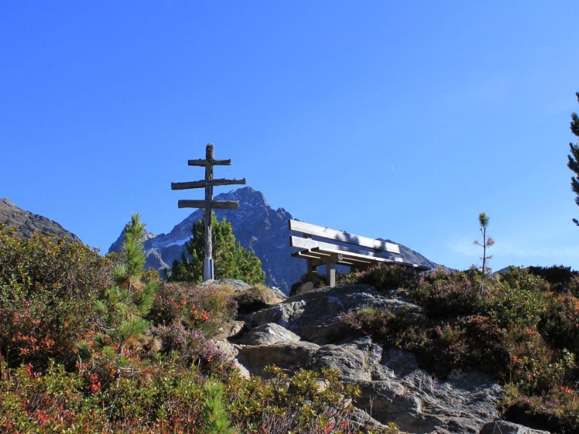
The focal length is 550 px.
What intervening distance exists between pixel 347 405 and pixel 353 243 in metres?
9.84

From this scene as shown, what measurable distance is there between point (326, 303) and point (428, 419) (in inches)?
183

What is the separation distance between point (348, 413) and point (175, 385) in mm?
2194

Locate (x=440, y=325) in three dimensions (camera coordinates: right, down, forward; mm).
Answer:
(2754, 1977, 9997)

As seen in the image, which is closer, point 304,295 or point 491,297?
point 491,297

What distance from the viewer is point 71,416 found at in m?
5.14

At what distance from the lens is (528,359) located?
8.64m

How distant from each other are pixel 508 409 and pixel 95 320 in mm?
6061

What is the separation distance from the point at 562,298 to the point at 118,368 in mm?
8639

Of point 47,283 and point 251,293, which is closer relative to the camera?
point 47,283

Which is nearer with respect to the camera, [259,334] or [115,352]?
[115,352]

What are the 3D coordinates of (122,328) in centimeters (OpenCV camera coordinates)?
(-214, 143, 692)

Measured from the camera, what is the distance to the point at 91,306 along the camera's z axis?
7974mm

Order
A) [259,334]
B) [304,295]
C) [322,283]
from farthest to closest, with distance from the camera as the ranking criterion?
[322,283], [304,295], [259,334]

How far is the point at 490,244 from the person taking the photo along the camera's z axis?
11.3 meters

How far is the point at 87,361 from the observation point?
699cm

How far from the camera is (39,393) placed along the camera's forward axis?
224 inches

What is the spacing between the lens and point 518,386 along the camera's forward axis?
833 centimetres

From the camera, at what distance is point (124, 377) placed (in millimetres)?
6753

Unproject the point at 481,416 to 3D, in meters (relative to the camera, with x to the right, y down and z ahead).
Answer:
(2.70, 2.81, 7.72)

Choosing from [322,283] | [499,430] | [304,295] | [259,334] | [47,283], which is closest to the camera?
[499,430]

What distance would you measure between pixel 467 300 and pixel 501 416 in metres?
3.16

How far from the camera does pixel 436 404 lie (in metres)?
8.08
